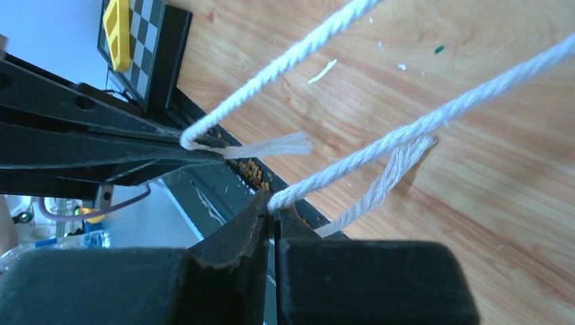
(1) how far away is the spot at pixel 85,177 from the camera in this shot
Solution: 17.5 cm
(2) how far away is the spot at pixel 337,156 from the camera in this shot
Solution: 24.8 cm
(3) how far away is the spot at pixel 75,105 from the camera in this shot
Solution: 15.3 cm
(4) how far away is the spot at pixel 517,34 from the camera in this shot
Solution: 16.1 cm
